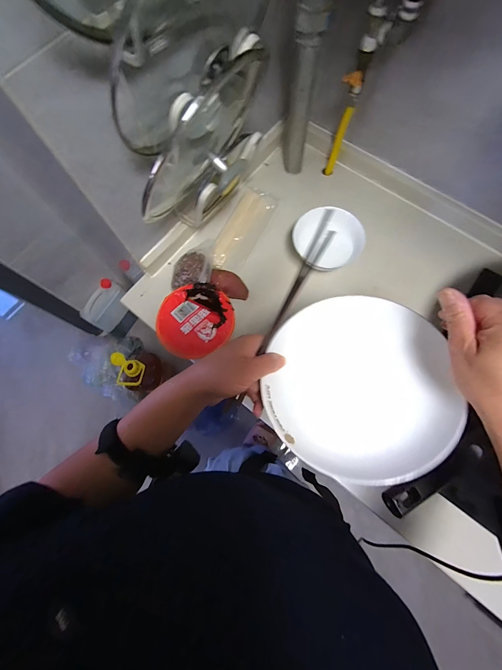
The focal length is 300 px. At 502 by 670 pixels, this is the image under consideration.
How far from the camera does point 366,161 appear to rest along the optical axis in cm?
67.0

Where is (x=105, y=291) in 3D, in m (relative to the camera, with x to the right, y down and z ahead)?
(-0.596, -0.179, 1.217)

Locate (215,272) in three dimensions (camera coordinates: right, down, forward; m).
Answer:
(-0.070, -0.124, 0.593)

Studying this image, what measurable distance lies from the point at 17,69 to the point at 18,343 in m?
1.682

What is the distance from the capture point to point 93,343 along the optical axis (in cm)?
139.7

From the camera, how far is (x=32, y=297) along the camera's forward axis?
164.7 centimetres

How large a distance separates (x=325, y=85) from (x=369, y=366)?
608 mm

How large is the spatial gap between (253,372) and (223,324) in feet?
0.721

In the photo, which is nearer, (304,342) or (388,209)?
(304,342)

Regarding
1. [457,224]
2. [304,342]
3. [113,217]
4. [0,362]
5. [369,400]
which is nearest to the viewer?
[369,400]

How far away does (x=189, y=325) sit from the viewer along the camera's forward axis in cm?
53.8

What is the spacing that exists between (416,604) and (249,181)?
62.39 inches

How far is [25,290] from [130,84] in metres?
1.668

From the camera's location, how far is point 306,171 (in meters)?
0.719

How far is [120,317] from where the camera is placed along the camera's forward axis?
1320 millimetres

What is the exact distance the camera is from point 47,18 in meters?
0.281

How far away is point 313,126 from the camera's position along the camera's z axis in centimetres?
66.3

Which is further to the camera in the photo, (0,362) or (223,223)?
(0,362)

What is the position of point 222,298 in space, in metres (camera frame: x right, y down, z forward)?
(-0.052, -0.066, 0.542)

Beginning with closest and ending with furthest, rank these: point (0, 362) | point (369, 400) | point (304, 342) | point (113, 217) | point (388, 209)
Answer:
point (369, 400) → point (304, 342) → point (113, 217) → point (388, 209) → point (0, 362)

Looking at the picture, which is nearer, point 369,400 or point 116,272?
point 369,400

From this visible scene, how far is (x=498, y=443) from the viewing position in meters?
0.243

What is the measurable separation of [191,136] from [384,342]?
384 mm
